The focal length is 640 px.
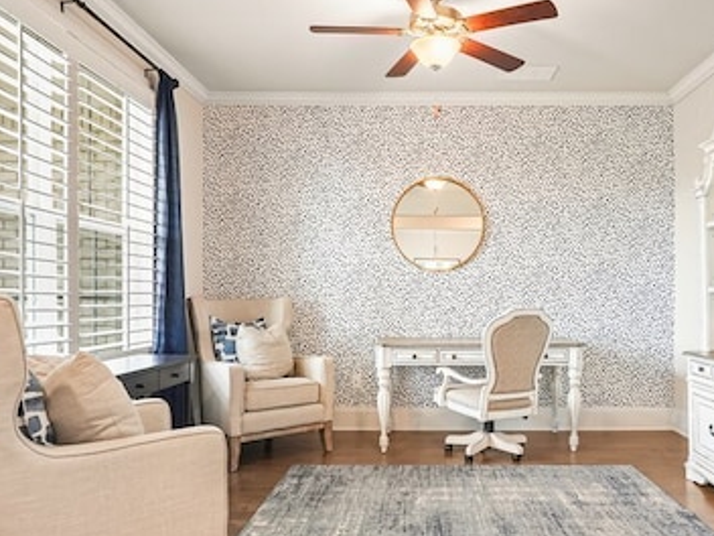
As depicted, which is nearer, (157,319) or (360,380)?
(157,319)

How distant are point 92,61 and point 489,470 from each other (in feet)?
10.9

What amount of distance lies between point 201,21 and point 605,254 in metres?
3.35

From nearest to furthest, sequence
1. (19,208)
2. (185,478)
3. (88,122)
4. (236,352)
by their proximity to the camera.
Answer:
(185,478) < (19,208) < (88,122) < (236,352)

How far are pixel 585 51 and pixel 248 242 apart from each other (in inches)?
114

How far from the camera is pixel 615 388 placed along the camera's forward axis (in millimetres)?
4916

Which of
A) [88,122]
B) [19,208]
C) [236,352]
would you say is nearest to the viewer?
[19,208]

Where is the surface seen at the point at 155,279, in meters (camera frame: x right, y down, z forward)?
(-1.31, 0.08, 4.39)

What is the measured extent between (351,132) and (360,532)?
10.8 feet

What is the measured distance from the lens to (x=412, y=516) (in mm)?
3074

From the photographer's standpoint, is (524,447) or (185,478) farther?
(524,447)

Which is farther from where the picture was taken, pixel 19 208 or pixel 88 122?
pixel 88 122

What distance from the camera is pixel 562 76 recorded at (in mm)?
4659

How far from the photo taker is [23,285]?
3149 millimetres

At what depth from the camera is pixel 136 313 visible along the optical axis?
4.34m

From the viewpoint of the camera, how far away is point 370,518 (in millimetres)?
3062

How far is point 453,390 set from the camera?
434cm

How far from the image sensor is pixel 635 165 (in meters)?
4.99

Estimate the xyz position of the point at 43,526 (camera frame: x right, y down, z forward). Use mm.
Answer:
(-854, 715, 1827)

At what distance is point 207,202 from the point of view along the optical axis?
17.5 feet

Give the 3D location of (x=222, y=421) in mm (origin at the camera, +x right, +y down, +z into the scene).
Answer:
(-853, 993, 4195)

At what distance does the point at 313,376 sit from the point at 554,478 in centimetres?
179

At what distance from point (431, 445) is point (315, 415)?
0.90 metres
